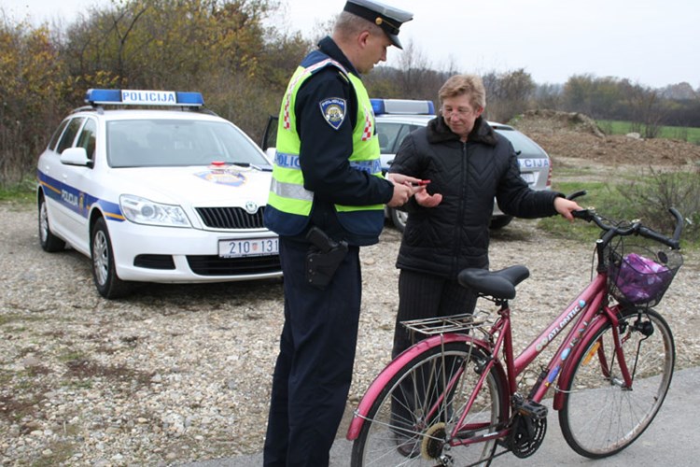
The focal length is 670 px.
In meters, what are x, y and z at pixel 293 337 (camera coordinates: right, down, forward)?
(-0.23, 0.42, 2.73)

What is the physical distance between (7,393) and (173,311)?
174 centimetres

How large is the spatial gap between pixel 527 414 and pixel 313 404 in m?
1.00

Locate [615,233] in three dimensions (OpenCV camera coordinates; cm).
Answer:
(120, 0, 303)

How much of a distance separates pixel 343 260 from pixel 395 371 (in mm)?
470

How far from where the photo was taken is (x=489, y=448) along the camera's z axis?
9.86ft

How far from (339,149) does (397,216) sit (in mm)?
7117

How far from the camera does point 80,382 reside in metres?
4.03

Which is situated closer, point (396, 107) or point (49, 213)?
point (49, 213)

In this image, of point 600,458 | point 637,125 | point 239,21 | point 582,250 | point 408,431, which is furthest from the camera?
point 637,125

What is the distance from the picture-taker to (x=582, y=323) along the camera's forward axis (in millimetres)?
3131

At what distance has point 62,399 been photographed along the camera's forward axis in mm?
3803

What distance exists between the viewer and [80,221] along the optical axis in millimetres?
6293

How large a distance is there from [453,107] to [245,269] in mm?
3007

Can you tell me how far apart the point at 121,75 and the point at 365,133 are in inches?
547

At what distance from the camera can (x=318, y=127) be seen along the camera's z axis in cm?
234

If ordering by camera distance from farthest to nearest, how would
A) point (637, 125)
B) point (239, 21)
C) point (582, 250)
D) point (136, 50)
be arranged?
point (637, 125)
point (239, 21)
point (136, 50)
point (582, 250)

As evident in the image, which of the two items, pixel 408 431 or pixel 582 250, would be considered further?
pixel 582 250

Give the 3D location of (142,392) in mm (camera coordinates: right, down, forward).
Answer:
(-1217, 933, 3939)

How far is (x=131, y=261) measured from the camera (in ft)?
17.8

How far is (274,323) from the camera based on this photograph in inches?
207

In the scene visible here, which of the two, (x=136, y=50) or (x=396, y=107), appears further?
(x=136, y=50)

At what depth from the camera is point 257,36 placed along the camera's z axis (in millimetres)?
26016
